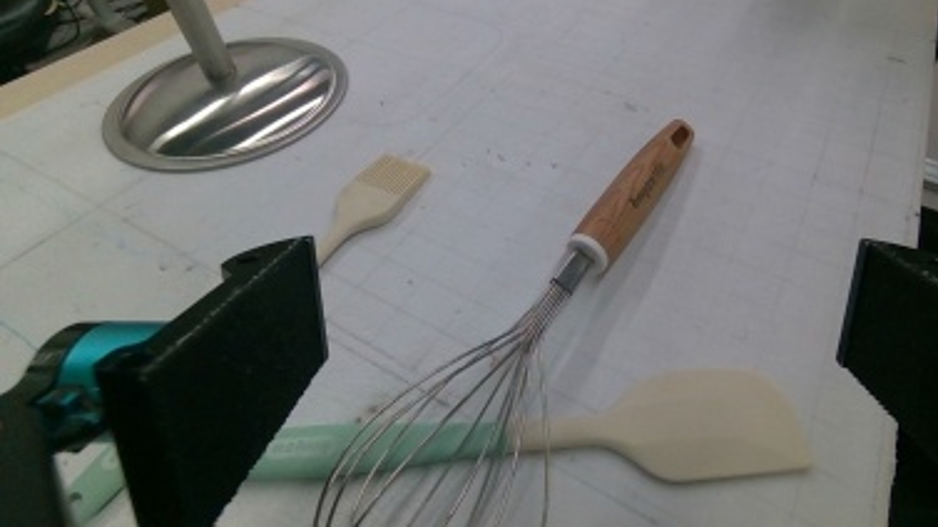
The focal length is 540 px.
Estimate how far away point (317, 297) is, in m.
0.095
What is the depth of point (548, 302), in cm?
22.3
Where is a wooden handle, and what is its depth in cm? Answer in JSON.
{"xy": [635, 200], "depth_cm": 24.9}
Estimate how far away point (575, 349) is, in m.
0.221
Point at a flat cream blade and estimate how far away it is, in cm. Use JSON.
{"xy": [677, 426], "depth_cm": 19.6}
